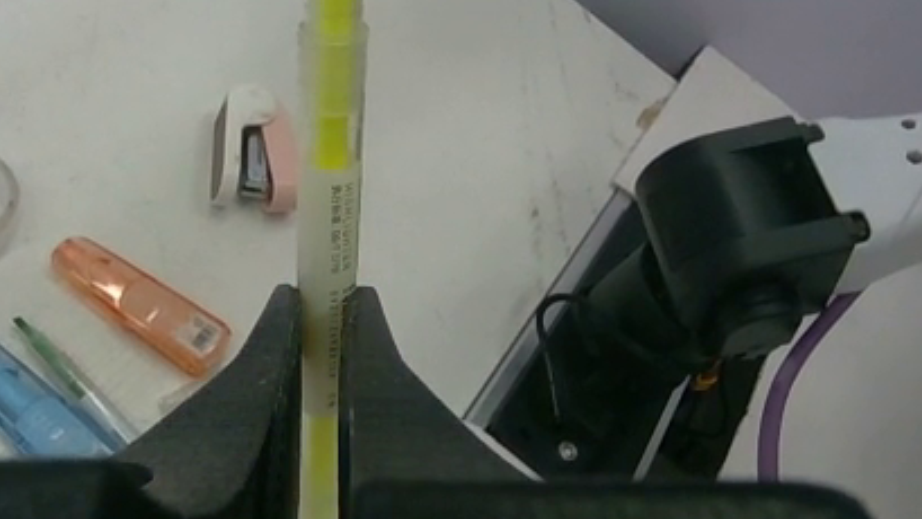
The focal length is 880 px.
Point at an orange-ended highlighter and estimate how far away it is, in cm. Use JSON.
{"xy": [122, 292], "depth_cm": 37.8}
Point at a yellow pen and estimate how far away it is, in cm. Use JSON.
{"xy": [334, 32], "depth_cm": 12.5}
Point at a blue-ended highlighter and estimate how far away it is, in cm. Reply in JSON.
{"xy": [7, 391], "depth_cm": 33.9}
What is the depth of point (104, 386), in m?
0.365
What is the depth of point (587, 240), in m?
0.517
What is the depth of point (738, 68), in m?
0.664
